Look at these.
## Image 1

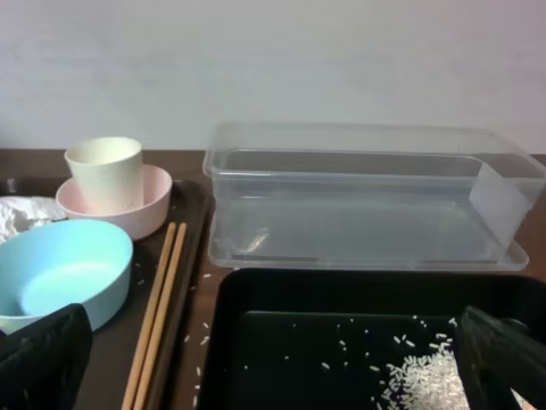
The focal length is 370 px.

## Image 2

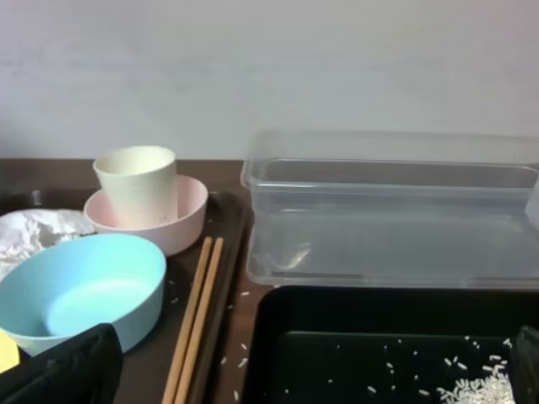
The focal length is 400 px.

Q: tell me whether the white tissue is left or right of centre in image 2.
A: Left.
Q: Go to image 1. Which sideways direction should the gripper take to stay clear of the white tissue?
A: Right.
